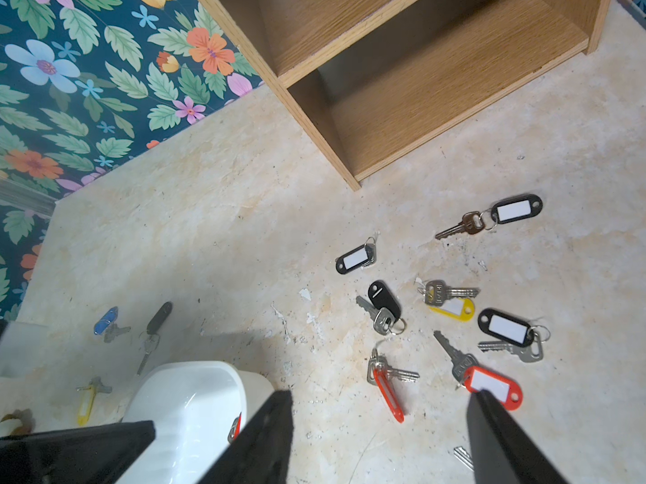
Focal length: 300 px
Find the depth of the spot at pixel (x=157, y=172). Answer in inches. Approximately 26.1 in
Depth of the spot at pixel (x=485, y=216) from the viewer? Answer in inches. Approximately 11.7 in
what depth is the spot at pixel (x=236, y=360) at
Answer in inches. Approximately 15.7 in
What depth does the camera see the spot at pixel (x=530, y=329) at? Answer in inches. Approximately 9.5 in
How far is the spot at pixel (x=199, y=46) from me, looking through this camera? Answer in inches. Approximately 21.7 in
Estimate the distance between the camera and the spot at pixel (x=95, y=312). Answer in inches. Approximately 23.1 in
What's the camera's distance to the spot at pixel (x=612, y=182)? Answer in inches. Approximately 9.7 in
